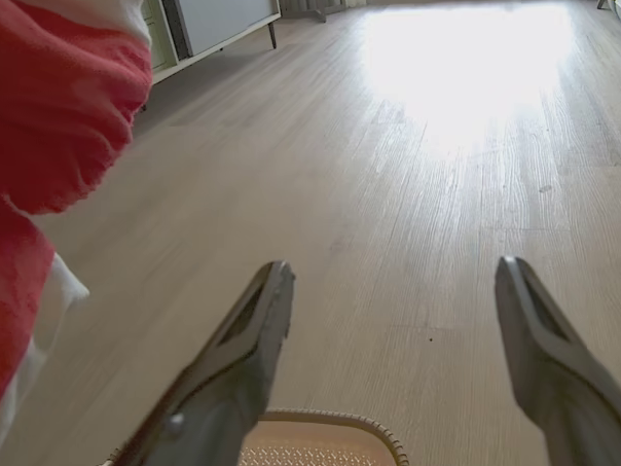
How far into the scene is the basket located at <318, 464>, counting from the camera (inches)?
19.9 inches
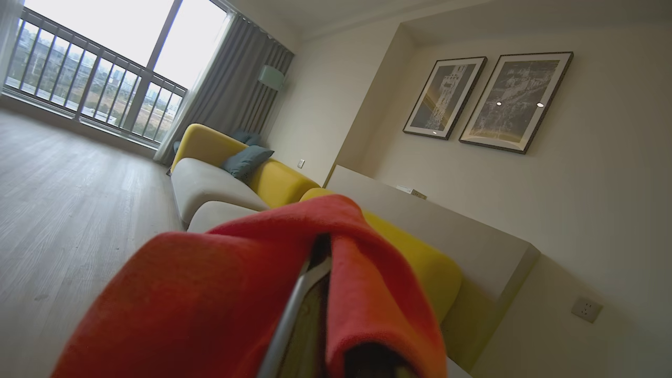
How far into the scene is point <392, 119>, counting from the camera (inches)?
82.7 inches
